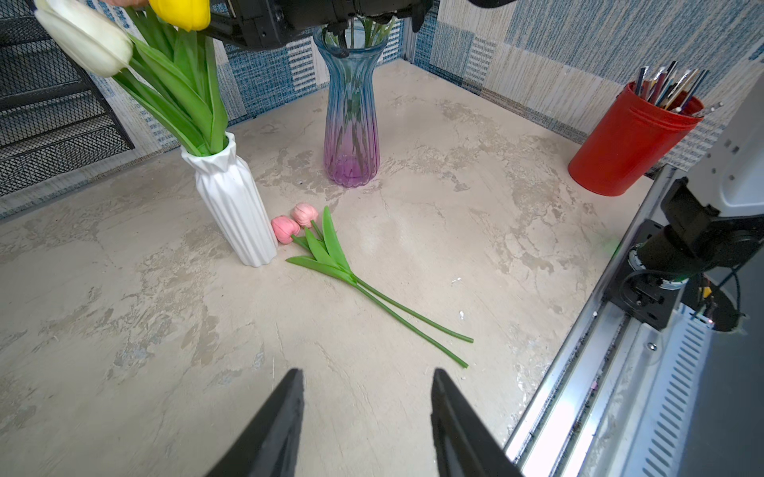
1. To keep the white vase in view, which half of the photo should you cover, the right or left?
right
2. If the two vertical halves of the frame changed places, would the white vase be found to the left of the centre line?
no
